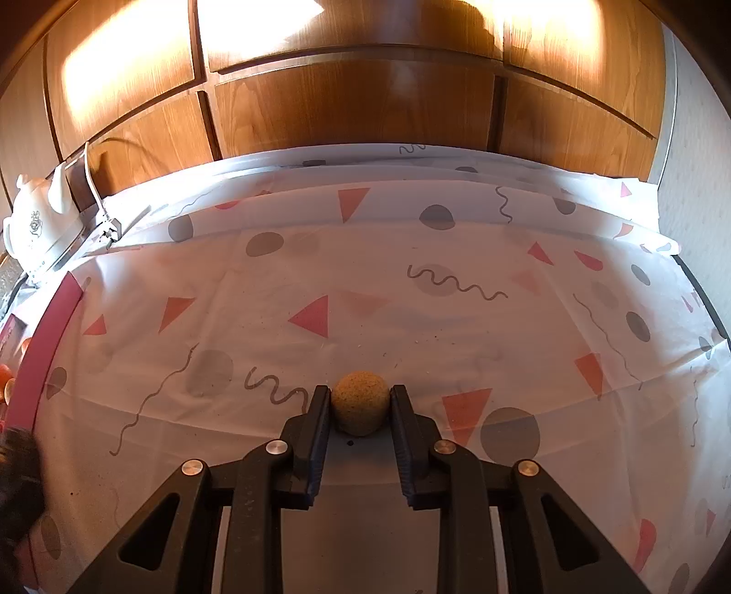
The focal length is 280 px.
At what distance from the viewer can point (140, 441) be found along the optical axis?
104 millimetres

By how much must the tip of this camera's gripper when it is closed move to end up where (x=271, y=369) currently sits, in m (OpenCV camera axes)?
(-0.046, -0.011, 0.008)

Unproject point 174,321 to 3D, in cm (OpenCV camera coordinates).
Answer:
(-12.3, 0.2, 15.9)

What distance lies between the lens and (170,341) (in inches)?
5.85

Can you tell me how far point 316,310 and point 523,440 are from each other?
0.13 metres

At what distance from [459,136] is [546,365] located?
1.051 feet

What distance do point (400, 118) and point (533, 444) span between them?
0.37m

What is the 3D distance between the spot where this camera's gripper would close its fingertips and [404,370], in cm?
2.4

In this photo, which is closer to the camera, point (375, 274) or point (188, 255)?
point (375, 274)

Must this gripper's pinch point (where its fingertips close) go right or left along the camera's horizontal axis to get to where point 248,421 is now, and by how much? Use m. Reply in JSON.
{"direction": "left", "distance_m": 0.053}

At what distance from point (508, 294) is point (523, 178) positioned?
231 mm

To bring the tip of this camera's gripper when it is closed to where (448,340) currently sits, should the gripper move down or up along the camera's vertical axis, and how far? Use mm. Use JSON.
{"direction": "up", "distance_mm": 25}

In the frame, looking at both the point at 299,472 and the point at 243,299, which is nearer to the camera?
the point at 299,472

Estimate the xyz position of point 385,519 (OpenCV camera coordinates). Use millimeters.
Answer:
(10, 78, 88)

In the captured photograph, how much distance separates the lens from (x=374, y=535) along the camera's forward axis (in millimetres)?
84

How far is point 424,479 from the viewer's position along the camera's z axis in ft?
0.23

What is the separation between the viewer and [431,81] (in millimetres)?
247

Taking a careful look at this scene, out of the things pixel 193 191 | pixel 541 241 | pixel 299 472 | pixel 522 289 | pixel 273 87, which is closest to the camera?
pixel 299 472

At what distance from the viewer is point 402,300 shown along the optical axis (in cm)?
16.5

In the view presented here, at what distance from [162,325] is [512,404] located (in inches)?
8.42

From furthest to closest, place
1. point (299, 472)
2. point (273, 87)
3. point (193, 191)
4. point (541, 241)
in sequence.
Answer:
1. point (193, 191)
2. point (273, 87)
3. point (541, 241)
4. point (299, 472)

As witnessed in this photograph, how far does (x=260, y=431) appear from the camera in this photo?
0.377ft

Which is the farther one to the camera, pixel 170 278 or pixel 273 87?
pixel 273 87

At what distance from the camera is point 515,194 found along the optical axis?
0.679ft

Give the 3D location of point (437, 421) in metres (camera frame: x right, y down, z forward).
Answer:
(0.035, 0.045, 0.116)

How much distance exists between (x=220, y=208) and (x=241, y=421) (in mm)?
186

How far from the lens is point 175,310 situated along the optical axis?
6.52 inches
